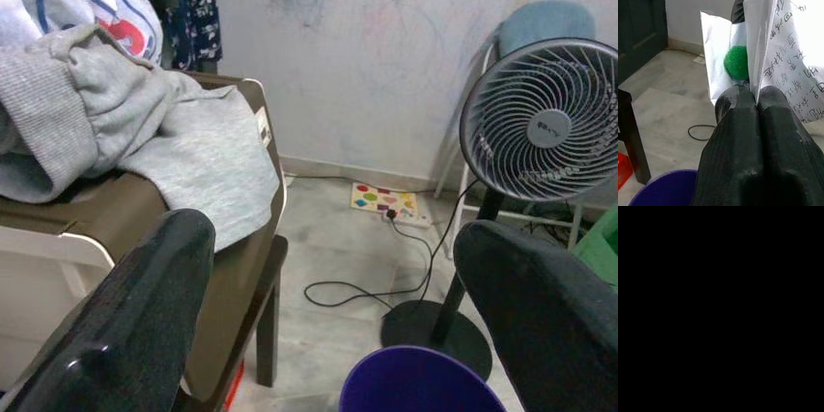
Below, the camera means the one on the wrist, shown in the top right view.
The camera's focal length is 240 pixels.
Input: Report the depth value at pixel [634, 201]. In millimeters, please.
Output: I'd estimate 619 mm.
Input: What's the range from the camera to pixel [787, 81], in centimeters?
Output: Maybe 11.4 cm.
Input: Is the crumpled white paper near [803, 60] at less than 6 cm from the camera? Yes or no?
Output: no
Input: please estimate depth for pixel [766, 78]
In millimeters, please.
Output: That's 118 mm.
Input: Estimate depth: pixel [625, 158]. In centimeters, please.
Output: It's about 95.5 cm away.
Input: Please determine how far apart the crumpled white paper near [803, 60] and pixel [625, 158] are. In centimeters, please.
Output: 96.7 cm
